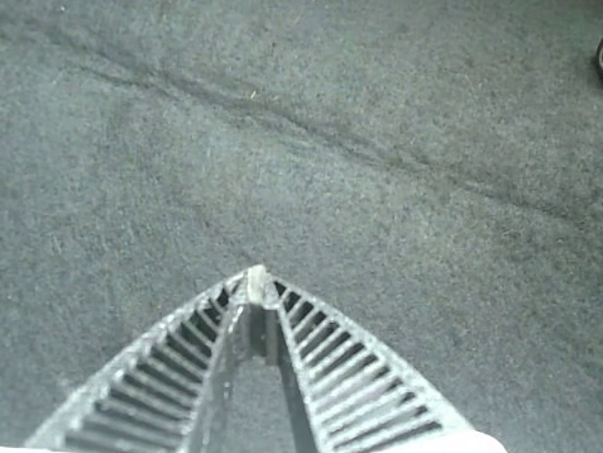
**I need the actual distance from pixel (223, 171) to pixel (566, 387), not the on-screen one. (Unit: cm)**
12.3 cm

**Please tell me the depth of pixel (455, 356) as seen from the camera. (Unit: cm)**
17.1 cm

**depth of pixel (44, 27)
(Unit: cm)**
18.4 cm

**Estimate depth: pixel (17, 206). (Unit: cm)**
16.3 cm

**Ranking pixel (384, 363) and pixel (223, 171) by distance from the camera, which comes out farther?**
Pixel (223, 171)

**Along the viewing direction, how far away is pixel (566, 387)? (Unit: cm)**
17.4 cm

